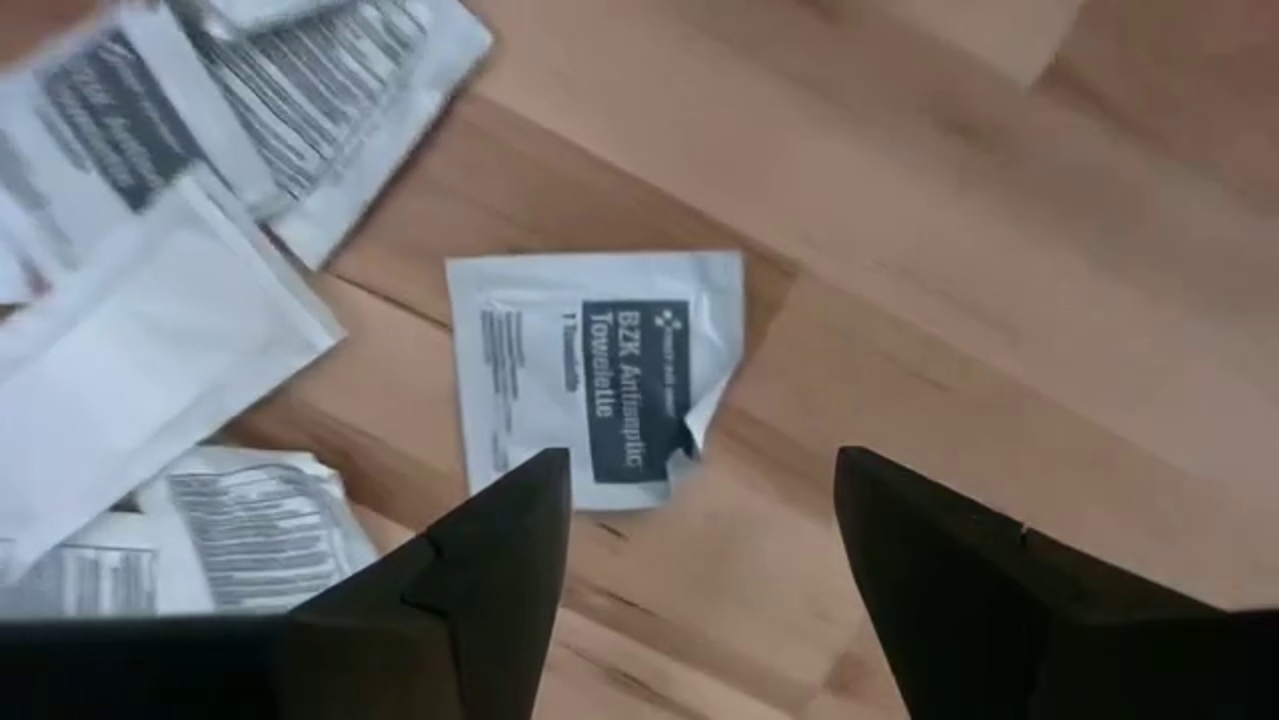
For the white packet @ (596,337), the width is 5 centimeters.
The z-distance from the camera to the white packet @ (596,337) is 12 centimeters.
